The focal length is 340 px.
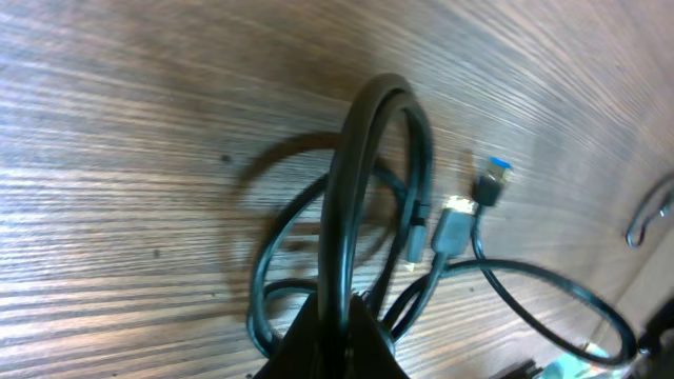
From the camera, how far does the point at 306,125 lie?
0.123 m

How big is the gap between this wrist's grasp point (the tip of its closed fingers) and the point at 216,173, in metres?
0.058

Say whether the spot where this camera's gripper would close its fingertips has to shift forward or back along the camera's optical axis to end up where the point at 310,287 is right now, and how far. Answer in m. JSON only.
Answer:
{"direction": "forward", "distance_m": 0.059}

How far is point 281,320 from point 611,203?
15.63 inches

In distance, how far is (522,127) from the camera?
204mm

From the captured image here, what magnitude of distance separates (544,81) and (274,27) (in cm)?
16.7

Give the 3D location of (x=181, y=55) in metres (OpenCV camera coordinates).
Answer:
(-0.042, -0.037, 0.092)

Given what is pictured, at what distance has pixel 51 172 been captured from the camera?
0.088 meters

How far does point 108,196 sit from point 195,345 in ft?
0.250

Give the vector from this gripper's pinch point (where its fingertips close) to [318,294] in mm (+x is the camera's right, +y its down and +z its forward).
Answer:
(-3, -11, -20)

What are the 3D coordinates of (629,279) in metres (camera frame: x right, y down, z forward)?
(0.587, 0.180, 0.682)

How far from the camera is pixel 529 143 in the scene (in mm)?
216

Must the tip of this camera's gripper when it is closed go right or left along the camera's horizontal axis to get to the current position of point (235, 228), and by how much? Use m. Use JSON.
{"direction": "left", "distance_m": 0.037}

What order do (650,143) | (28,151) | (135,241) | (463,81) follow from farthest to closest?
(650,143) > (463,81) > (135,241) > (28,151)

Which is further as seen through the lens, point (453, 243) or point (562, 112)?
point (562, 112)

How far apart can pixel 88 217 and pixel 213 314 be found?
2.47 inches

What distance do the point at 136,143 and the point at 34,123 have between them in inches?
0.86

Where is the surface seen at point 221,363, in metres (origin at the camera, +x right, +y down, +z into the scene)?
(-0.053, 0.079, 0.154)

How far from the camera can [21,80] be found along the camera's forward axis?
77 millimetres

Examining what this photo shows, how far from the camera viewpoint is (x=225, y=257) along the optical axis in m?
0.130

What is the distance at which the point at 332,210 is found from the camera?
7.4cm

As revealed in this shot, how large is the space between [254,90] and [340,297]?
2.73 inches

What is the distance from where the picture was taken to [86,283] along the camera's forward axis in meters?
0.105

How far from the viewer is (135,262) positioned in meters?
0.111

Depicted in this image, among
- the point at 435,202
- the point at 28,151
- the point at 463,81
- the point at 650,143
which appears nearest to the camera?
the point at 28,151

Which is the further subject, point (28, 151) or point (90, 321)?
point (90, 321)
